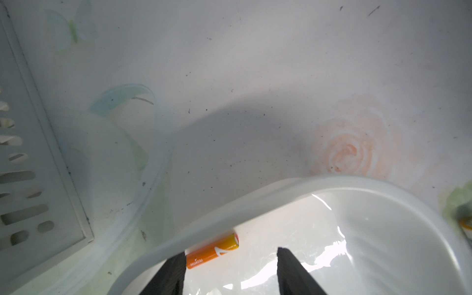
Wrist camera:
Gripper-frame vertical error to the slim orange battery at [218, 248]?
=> down: 2.8cm
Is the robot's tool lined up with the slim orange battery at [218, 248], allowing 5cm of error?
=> yes
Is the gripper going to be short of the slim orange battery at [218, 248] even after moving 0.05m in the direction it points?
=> no
